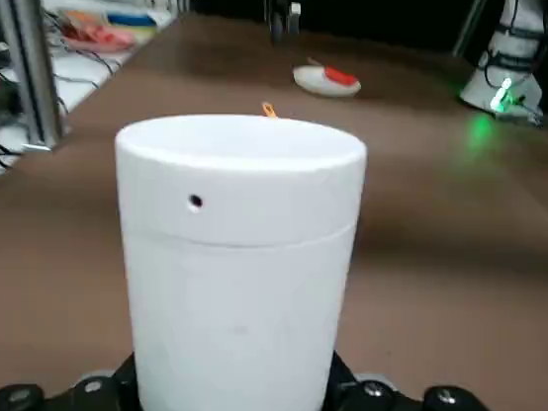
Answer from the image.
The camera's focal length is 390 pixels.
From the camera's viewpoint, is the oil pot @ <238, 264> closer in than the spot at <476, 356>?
yes
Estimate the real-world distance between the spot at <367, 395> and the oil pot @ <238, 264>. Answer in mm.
That's roughly 55 millimetres.
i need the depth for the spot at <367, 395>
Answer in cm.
Close to 9.9 centimetres.
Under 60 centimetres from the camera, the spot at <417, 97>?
no
